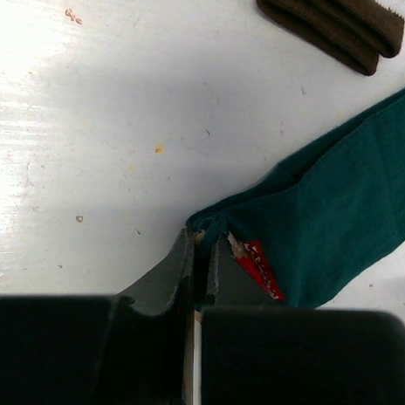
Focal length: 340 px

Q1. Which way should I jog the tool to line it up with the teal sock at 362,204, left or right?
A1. right

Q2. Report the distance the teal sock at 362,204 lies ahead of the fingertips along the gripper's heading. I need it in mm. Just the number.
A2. 32

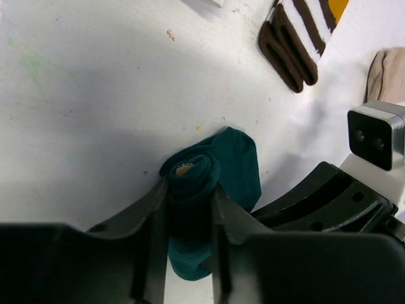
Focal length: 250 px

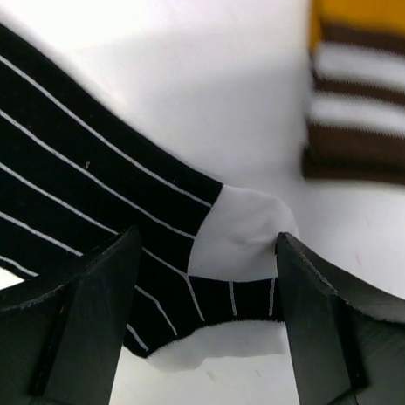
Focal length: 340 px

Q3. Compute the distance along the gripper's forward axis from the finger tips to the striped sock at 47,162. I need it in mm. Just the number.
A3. 18

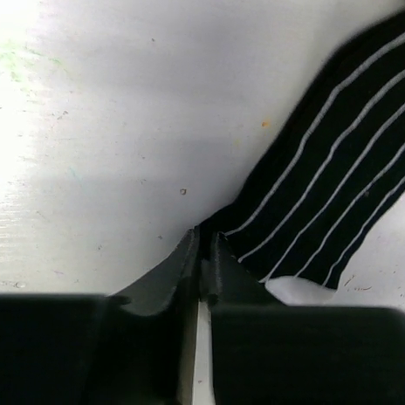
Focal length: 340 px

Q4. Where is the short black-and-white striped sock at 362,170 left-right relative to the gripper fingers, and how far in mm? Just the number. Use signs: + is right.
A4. +71

